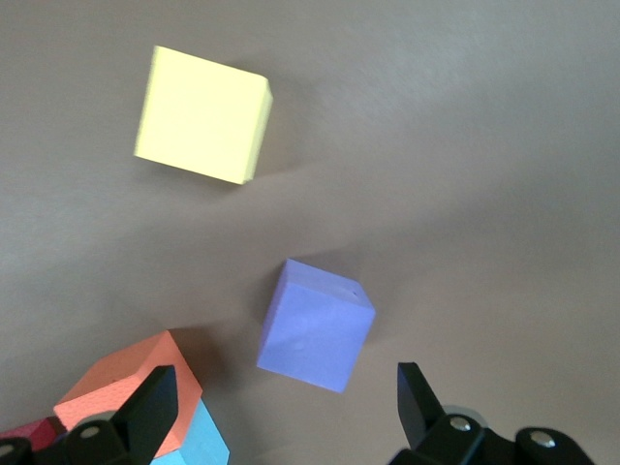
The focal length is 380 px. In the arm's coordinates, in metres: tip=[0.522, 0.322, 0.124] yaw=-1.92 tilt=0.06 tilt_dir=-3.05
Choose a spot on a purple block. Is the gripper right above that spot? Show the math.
Purple block: pixel (322, 312)
Going straight down, the gripper lands at: (290, 311)
Error right in the picture ~ 0.020 m
Error up in the picture ~ -0.001 m
Picture right, in the arm's axes = (cos(yaw), sin(yaw)) = (cos(-1.92), sin(-1.92)) = (-0.342, -0.940)
Picture up, in the arm's axes = (-sin(yaw), cos(yaw)) = (0.940, -0.342)
Move = error right * picture right + error up * picture up = 0.020 * (-0.342, -0.940) + (-0.001) * (0.940, -0.342) = (-0.008, -0.018) m
New position = tip + move = (0.522, 0.322) + (-0.008, -0.018) = (0.514, 0.304) m
Length of the move = sqrt((-0.008)**2 + (-0.018)**2) = 0.01970 m
Lined up (within 0.02 m)? 0.01970 < 0.02, so yes
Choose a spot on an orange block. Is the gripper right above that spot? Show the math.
Orange block: pixel (117, 375)
Going straight down, the gripper lands at: (290, 311)
Error right in the picture ~ -0.113 m
Error up in the picture ~ -0.044 m
Picture right, in the arm's axes = (cos(yaw), sin(yaw)) = (cos(-1.92), sin(-1.92)) = (-0.342, -0.940)
Picture up, in the arm's axes = (-sin(yaw), cos(yaw)) = (0.940, -0.342)
Move = error right * picture right + error up * picture up = -0.113 * (-0.342, -0.940) + (-0.044) * (0.940, -0.342) = (-0.003, 0.121) m
New position = tip + move = (0.522, 0.322) + (-0.003, 0.121) = (0.519, 0.443) m
Length of the move = sqrt((-0.003)**2 + 0.121**2) = 0.121 m
Lined up (within 0.02 m)? 0.121 >= 0.02, so no
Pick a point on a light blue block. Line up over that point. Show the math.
Light blue block: pixel (203, 448)
Going straight down, the gripper lands at: (290, 311)
Error right in the picture ~ -0.068 m
Error up in the picture ~ -0.118 m
Picture right, in the arm's axes = (cos(yaw), sin(yaw)) = (cos(-1.92), sin(-1.92)) = (-0.342, -0.940)
Picture up, in the arm's axes = (-sin(yaw), cos(yaw)) = (0.940, -0.342)
Move = error right * picture right + error up * picture up = -0.068 * (-0.342, -0.940) + (-0.118) * (0.940, -0.342) = (-0.088, 0.104) m
New position = tip + move = (0.522, 0.322) + (-0.088, 0.104) = (0.434, 0.426) m
Length of the move = sqrt((-0.088)**2 + 0.104**2) = 0.136 m
Lined up already (within 0.02 m)? 0.136 >= 0.02, so no
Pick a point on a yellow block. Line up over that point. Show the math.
Yellow block: pixel (205, 113)
Going straight down, the gripper lands at: (290, 311)
Error right in the picture ~ -0.045 m
Error up in the picture ~ 0.117 m
Picture right, in the arm's axes = (cos(yaw), sin(yaw)) = (cos(-1.92), sin(-1.92)) = (-0.342, -0.940)
Picture up, in the arm's axes = (-sin(yaw), cos(yaw)) = (0.940, -0.342)
Move = error right * picture right + error up * picture up = -0.045 * (-0.342, -0.940) + 0.117 * (0.940, -0.342) = (0.125, 0.002) m
New position = tip + move = (0.522, 0.322) + (0.125, 0.002) = (0.647, 0.324) m
Length of the move = sqrt(0.125**2 + 0.002**2) = 0.125 m
Lined up already (within 0.02 m)? 0.125 >= 0.02, so no
